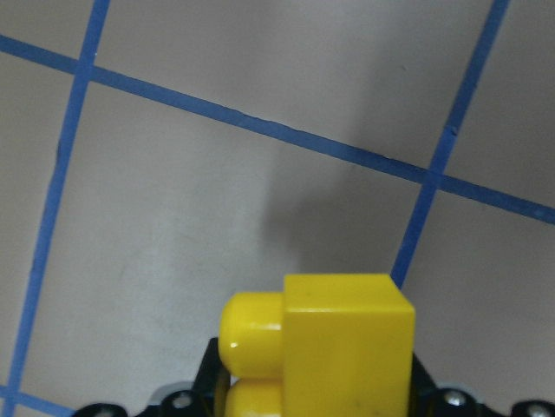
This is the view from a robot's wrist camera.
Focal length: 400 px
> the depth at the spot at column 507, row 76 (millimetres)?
roughly 256 mm
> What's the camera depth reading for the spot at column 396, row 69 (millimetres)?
roughly 258 mm
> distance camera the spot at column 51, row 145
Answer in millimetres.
roughly 273 mm
